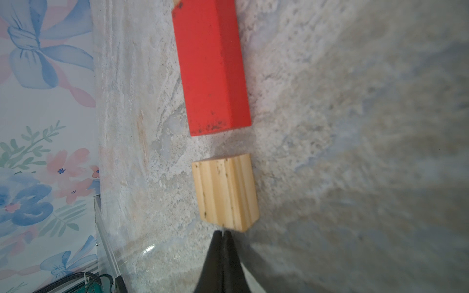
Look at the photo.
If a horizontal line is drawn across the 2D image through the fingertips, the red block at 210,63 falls above it.
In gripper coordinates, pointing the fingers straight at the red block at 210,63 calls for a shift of 0.3 inches to the left and 3.4 inches up.
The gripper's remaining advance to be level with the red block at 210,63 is 0.6 inches.
